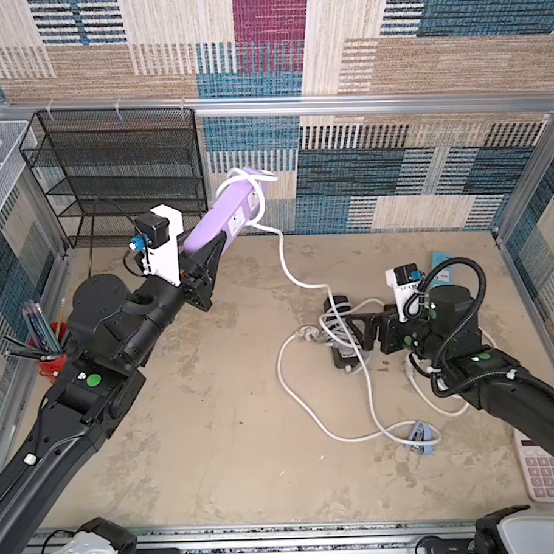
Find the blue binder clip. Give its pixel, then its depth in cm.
(420, 437), 87.0 cm
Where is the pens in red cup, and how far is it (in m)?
(44, 337), 0.914 m
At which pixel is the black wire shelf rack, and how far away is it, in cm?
(90, 163), 108.4 cm
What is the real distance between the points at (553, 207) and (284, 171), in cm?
62.4
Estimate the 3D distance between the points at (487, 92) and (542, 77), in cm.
10.6
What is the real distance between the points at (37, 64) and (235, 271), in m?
0.604
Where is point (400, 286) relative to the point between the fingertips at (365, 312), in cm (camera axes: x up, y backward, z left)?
5.0, 9.8, -3.6
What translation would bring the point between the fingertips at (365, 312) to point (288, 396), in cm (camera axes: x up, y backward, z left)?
-17.2, -6.5, 14.2
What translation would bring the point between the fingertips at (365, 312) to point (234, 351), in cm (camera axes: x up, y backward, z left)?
-9.7, -15.7, 25.7
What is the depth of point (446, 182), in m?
1.152
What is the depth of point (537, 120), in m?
1.020
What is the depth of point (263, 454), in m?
0.879
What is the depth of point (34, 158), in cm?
92.3
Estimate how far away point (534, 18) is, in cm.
84.9
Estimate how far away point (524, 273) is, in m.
1.183
